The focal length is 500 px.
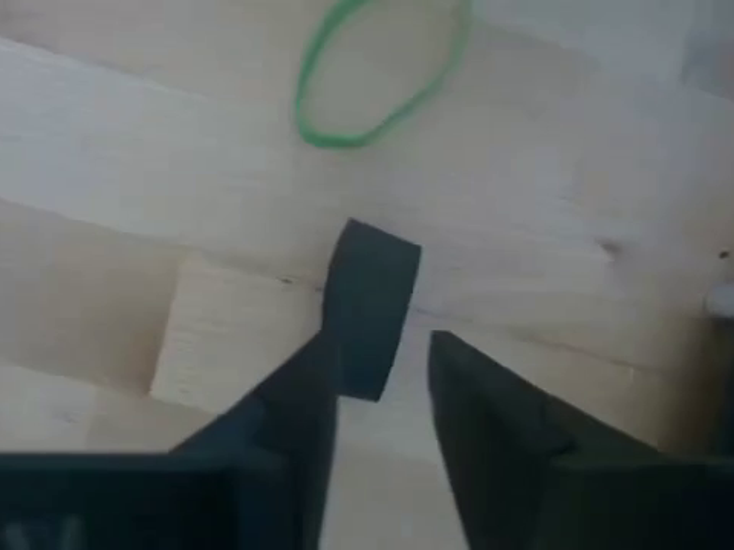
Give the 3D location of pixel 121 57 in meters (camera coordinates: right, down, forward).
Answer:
(-0.073, -0.065, 0.142)

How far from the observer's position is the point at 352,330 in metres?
0.14

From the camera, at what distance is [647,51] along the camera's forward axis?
164mm

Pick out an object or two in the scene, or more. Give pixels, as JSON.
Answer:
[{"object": "black band", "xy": [370, 298]}]

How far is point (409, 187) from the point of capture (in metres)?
0.16

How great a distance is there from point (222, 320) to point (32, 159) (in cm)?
7.3

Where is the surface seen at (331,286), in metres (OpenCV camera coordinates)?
(-0.011, 0.003, 0.146)

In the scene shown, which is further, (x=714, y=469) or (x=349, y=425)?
(x=349, y=425)

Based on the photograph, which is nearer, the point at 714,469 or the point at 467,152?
the point at 714,469

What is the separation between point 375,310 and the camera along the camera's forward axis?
0.14 m

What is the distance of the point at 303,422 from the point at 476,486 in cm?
3.3

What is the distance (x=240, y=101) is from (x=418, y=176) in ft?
0.19

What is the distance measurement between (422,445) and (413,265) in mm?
59

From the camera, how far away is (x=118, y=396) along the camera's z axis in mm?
147

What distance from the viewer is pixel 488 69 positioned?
157 millimetres

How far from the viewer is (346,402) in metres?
0.16

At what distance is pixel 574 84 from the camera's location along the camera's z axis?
0.529 feet
